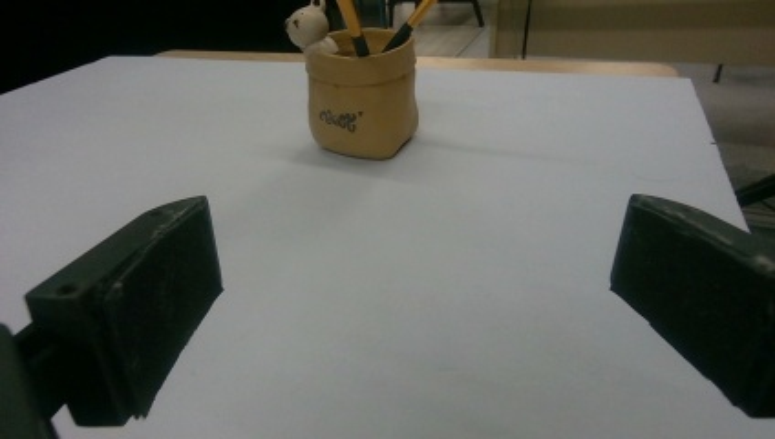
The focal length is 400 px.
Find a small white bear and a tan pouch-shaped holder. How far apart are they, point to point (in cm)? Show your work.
Small white bear: pixel (306, 22), depth ≈ 25.8 cm
Tan pouch-shaped holder: pixel (362, 107), depth ≈ 27.3 cm
Gap in the image plane ≈ 6.3 cm
Depth gap = 27.3 − 25.8 = 1.5 cm
Distance = √(gap in the image plane² + depth gap²) = √(6.3² + 1.5²) = 6.5 cm
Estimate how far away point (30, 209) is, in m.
0.296
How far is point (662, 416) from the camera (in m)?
0.135
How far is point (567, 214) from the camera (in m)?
0.224
